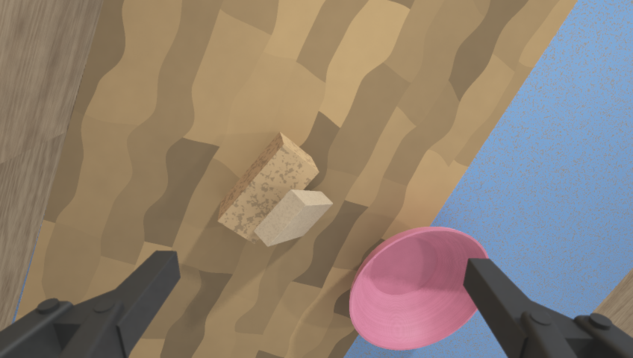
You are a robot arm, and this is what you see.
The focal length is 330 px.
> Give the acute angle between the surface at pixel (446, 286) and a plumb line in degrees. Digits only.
45
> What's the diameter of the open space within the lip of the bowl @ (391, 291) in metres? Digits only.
0.15
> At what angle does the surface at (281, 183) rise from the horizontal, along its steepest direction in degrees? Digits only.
0
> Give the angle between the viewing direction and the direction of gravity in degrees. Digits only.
25
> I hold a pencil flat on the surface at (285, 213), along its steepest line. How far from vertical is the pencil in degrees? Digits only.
52
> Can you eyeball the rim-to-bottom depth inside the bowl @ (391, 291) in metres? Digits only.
0.04
